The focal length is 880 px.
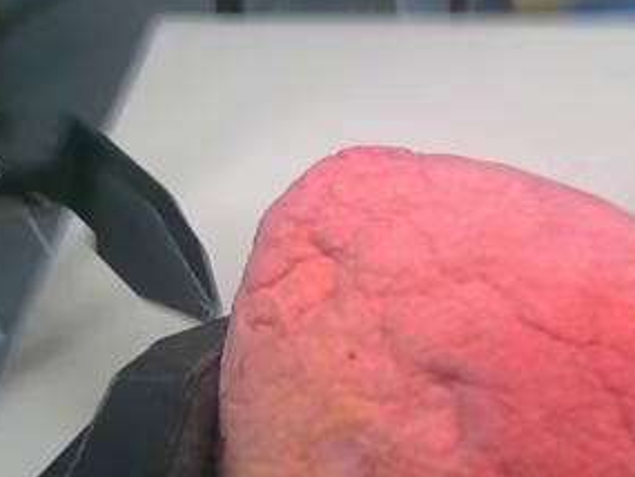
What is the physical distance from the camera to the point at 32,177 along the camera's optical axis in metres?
0.219

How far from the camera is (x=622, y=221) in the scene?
7.8 cm

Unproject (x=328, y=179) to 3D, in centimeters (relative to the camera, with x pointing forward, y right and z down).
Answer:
(8.5, 0.1, -0.6)

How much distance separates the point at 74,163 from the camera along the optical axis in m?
0.225

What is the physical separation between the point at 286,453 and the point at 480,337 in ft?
0.057

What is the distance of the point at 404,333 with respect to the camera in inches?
2.65

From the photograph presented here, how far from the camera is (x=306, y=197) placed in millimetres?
84

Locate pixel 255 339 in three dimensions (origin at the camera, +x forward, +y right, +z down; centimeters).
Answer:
(7.5, -0.5, 0.9)

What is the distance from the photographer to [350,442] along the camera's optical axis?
0.065 m

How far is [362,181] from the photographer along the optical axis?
8.3 centimetres

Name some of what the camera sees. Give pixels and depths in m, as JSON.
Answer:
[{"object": "peach", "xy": [509, 464], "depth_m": 0.061}]

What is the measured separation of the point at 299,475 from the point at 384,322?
0.013 metres

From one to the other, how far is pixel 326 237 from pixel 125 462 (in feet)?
0.083

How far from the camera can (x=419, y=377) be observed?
6.5 centimetres

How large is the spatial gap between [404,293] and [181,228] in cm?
13.4
